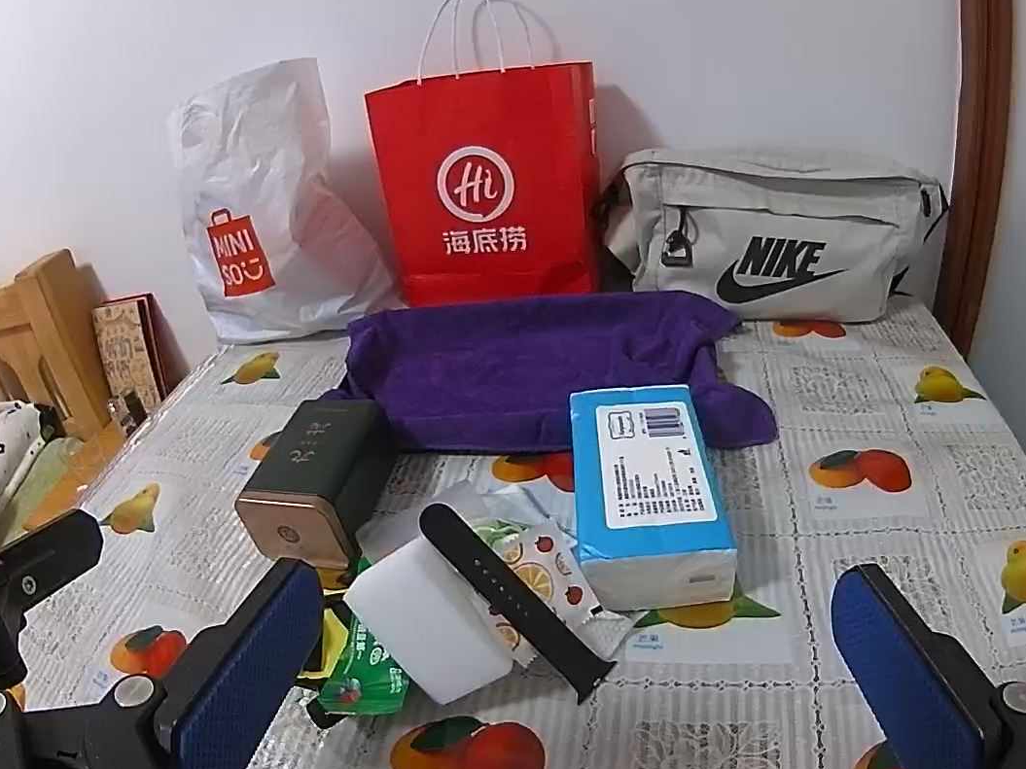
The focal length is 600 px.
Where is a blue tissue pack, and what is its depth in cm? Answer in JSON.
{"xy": [654, 541], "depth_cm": 32.6}
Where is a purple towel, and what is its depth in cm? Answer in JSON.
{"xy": [471, 374], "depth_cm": 58.1}
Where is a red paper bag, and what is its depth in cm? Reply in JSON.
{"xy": [487, 168], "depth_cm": 59.7}
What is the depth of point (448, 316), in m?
0.632
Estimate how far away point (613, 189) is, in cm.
67.4
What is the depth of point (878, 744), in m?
0.254
